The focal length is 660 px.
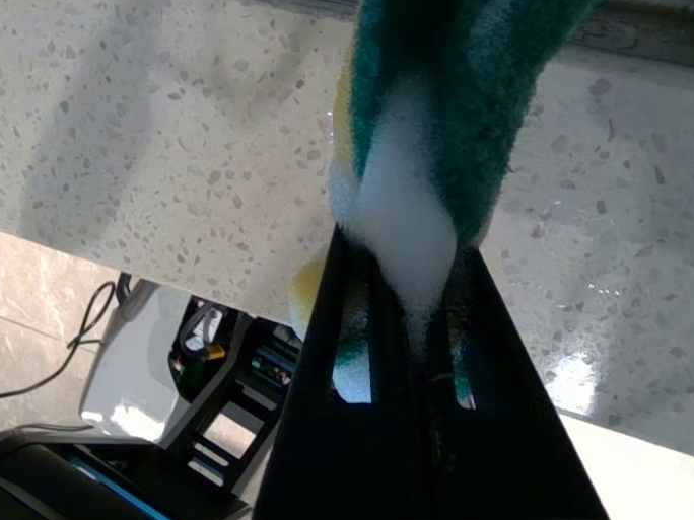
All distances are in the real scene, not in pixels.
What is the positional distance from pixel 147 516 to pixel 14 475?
0.388ft

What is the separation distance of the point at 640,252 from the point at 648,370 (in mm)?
35

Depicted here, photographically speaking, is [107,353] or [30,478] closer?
[30,478]

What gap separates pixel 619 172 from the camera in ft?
0.56

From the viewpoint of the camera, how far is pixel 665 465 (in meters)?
1.14

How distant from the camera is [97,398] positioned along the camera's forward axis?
1158mm

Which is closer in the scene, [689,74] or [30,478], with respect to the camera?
[689,74]

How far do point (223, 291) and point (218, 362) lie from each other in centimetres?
84.8

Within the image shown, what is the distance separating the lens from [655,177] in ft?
0.56

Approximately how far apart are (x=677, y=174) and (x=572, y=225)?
0.03 m

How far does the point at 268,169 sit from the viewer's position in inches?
8.00

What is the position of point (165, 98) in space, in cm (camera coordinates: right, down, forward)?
(-5.8, -5.1, 20.5)

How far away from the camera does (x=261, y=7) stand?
0.611 feet

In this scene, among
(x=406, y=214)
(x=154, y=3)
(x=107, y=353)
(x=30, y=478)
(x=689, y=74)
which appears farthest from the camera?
(x=107, y=353)

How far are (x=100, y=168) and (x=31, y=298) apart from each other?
1.37 meters

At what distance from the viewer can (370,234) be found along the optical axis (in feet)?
0.34

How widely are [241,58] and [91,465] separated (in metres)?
0.49

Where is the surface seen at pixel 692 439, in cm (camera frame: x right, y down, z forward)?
(9.9, 5.1, 18.9)

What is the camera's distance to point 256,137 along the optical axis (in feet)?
0.66

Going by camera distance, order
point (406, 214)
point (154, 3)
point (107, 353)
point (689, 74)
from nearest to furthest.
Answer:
point (406, 214) → point (689, 74) → point (154, 3) → point (107, 353)

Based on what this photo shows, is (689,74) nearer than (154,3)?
Yes

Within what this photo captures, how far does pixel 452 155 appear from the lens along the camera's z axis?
0.326 feet

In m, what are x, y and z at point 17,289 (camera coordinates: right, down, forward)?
(-0.740, 0.065, 1.444)
